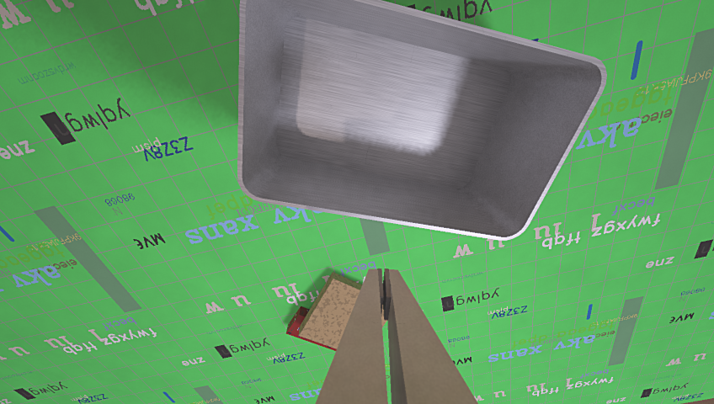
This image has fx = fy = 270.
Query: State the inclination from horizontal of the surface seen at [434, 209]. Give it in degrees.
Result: 90 degrees
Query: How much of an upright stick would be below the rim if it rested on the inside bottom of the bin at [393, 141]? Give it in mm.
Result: 87 mm
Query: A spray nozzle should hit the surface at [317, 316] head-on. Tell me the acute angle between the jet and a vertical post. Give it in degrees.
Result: 11 degrees
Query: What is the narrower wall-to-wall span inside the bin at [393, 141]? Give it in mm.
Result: 109 mm
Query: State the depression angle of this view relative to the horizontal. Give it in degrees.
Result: 64 degrees
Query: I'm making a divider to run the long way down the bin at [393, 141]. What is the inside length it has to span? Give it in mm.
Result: 185 mm
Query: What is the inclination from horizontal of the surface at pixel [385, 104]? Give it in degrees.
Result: 0 degrees
